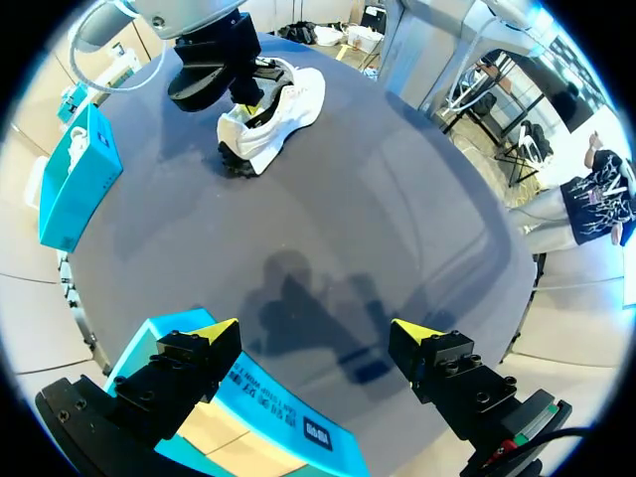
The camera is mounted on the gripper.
- shallower of the shoe near (273, 114) and the point at (196, 222): the shoe near (273, 114)
- extra camera distance the point at (439, 170) compared to the point at (357, 366): 8.3 cm
- sensor-to-point at (321, 340) distance: 30.4 cm
